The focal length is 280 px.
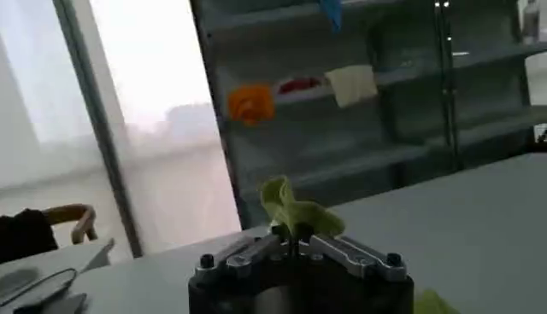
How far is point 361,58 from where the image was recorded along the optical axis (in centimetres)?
160.6

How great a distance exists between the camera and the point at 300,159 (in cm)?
153.4

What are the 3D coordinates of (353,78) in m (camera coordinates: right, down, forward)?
(0.339, -0.351, 1.209)

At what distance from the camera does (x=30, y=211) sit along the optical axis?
1463mm

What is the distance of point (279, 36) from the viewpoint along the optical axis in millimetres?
1437

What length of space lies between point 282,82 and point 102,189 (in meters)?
1.256

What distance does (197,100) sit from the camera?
5.423 ft

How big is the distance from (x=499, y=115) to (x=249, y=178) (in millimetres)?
1534

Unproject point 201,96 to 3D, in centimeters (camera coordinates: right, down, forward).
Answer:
(-43.1, -37.5, 165.9)

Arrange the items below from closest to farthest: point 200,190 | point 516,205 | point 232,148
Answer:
point 516,205 < point 232,148 < point 200,190

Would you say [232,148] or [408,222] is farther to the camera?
[232,148]

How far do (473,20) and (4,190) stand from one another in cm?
293.8

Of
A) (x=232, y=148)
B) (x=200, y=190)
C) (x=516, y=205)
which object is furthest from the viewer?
(x=200, y=190)

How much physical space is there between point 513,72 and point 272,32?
5.134ft

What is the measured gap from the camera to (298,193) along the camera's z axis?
61.72 inches

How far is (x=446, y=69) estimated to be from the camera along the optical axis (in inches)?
45.82

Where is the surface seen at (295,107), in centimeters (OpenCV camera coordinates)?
(11.4, -28.7, 154.2)

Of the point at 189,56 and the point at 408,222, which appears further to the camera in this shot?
the point at 189,56

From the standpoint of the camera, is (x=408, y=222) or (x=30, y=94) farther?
(x=30, y=94)

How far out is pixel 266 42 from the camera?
1489 mm

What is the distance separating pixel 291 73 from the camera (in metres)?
1.557

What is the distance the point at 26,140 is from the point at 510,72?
9.628 ft

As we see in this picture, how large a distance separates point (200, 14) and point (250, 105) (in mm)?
685
